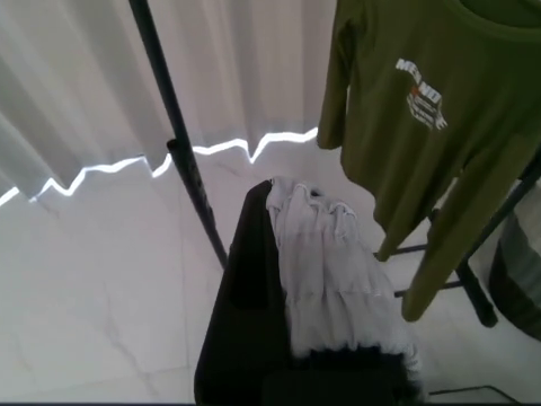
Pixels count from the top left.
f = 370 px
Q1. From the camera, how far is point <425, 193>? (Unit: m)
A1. I'd estimate 0.651 metres.

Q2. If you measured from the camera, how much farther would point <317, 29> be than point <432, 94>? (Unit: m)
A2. Estimated 0.677 metres.

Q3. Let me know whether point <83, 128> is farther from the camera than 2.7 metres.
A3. no

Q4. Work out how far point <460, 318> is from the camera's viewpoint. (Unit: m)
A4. Its depth is about 1.131 metres.

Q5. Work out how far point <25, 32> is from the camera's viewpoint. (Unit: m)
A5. It's 0.982 metres away.

